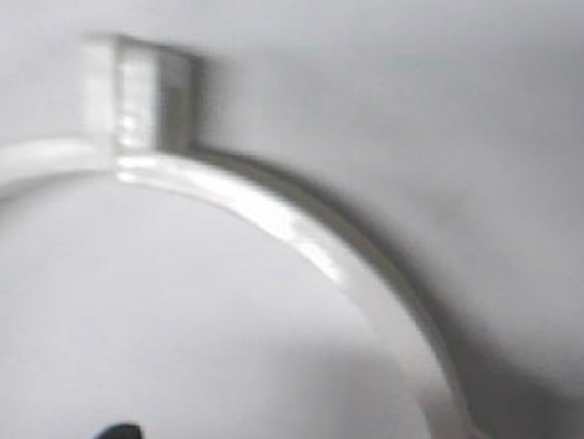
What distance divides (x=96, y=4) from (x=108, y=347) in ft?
0.194

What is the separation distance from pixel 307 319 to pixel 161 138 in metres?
0.040

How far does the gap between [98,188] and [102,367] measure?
31 mm

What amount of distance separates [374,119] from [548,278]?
4.0 cm

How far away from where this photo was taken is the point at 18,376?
17.2 centimetres

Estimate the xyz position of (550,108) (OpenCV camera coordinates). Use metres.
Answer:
(0.043, -0.018, 0.154)

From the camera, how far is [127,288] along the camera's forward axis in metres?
0.168

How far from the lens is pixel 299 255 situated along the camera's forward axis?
0.534ft

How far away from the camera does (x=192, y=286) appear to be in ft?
0.546

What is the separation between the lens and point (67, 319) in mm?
170

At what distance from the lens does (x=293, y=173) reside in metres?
0.162

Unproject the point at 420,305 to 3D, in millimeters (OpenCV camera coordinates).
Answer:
(22, 15, 159)

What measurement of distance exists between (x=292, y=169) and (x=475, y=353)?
45 millimetres

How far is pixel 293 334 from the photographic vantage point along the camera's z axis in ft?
0.540

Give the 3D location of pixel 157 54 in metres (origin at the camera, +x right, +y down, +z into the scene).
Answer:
(-0.021, -0.026, 0.154)

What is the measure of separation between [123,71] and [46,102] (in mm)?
21

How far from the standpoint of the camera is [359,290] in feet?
0.503

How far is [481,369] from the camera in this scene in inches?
6.30
